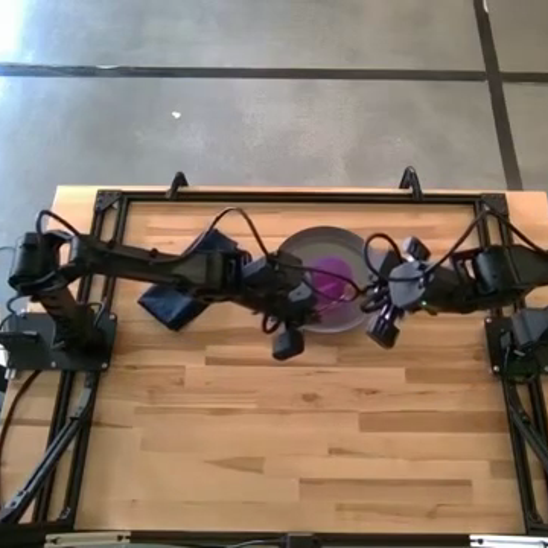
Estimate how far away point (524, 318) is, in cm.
89.8
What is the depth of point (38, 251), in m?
0.688
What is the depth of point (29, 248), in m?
0.687
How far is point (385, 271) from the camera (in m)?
0.705
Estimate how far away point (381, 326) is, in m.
0.723
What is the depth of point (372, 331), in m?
0.721
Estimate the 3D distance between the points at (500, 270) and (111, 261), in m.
0.524
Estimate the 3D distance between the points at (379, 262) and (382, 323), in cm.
9.1
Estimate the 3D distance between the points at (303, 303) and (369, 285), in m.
0.115
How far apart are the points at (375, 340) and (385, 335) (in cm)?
1.9
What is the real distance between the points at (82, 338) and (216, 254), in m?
0.339
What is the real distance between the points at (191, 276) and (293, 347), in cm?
21.0
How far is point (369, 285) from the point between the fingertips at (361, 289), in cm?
2.4
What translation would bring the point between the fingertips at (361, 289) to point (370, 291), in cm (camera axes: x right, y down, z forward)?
1.0, 0.1, -3.4
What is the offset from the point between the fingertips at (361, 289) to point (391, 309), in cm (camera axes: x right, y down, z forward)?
3.5, 2.8, -8.2
